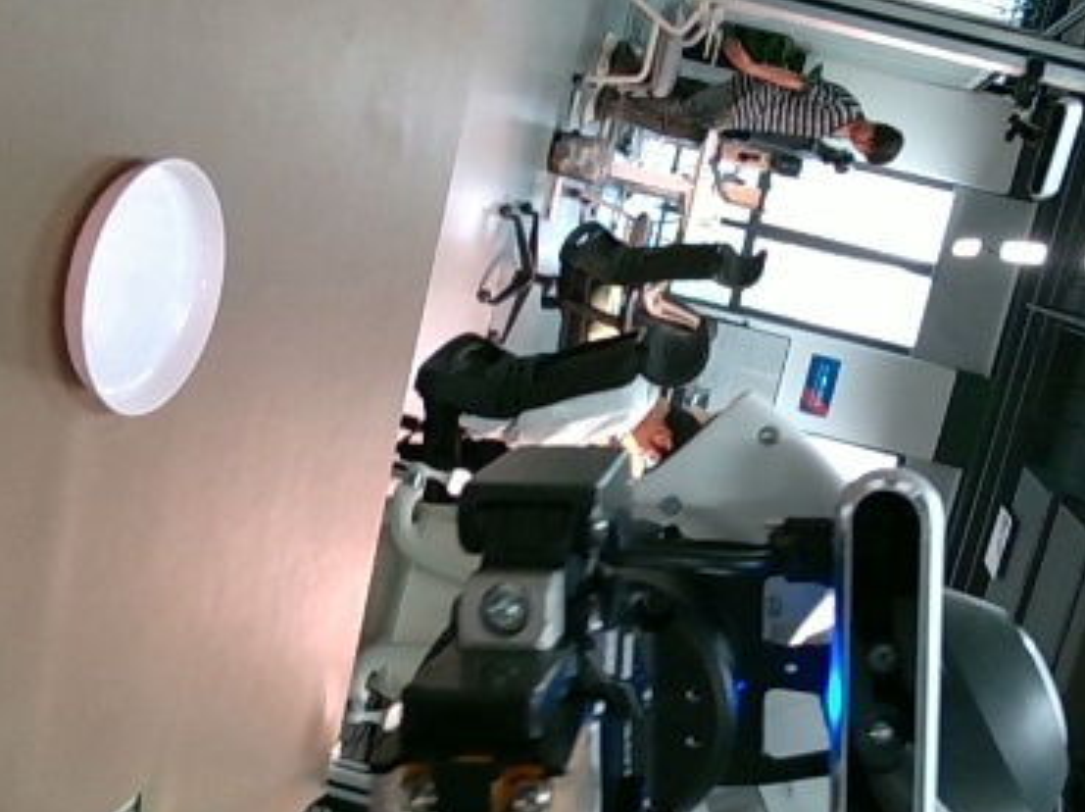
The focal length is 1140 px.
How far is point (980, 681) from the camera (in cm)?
37.6
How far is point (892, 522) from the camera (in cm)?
29.2
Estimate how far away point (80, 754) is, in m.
0.916
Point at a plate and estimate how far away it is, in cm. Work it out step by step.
Position in the image: (148, 260)
Edges: (123, 414), (165, 161)
Apparent size = sqrt((165 - 123)**2 + (414 - 161)**2) = 256 px
True size ~ 18.6 cm
Distance from the camera = focal length * true size / apparent size = 1140 * 18.6 / 256 = 82.8 cm
